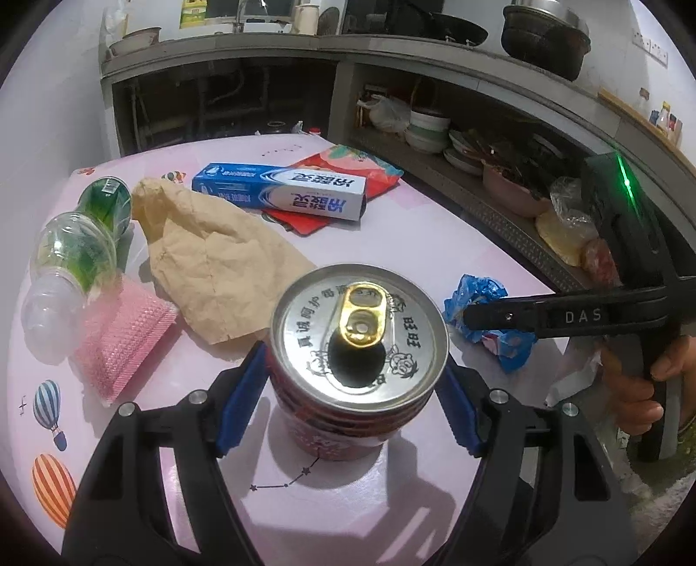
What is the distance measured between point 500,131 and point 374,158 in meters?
0.827

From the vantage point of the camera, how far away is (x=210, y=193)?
0.888 ft

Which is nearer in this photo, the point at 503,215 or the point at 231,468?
the point at 231,468

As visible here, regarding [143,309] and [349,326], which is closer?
[349,326]

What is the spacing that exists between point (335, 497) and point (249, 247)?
0.166 meters

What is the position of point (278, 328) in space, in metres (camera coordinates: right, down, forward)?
(-0.024, 0.017, 0.086)

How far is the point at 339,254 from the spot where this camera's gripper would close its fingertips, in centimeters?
13.1

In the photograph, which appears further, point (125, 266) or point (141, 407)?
point (125, 266)

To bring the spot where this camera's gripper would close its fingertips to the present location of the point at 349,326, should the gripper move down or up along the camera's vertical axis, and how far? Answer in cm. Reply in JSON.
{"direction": "up", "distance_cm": 1.9}

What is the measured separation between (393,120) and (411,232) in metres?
0.882

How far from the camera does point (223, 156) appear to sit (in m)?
0.384

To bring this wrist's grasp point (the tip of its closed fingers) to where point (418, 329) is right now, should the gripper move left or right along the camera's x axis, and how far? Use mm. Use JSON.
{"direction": "right", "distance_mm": 25}

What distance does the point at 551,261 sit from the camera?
55.1cm

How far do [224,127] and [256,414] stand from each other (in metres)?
1.514

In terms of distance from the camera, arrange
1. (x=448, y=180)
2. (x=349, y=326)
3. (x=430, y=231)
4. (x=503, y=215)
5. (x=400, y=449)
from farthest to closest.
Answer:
(x=448, y=180), (x=503, y=215), (x=430, y=231), (x=400, y=449), (x=349, y=326)

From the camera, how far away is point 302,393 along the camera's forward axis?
0.073 m

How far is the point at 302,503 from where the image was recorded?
0.102 meters

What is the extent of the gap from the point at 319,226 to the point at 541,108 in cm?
58.6

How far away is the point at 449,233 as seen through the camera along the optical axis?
0.308m

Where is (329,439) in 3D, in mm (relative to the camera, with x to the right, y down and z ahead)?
(-7, 62, 88)

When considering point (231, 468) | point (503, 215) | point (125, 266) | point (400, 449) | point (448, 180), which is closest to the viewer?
point (231, 468)

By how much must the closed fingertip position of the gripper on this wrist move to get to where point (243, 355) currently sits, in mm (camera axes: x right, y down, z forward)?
(-70, 17, 32)

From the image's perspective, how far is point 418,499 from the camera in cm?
10.9

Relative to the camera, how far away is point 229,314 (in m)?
0.149

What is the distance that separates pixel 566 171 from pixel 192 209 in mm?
1079

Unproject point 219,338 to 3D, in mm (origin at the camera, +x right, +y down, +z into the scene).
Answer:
(-81, 39, 150)

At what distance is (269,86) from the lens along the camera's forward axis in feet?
3.702
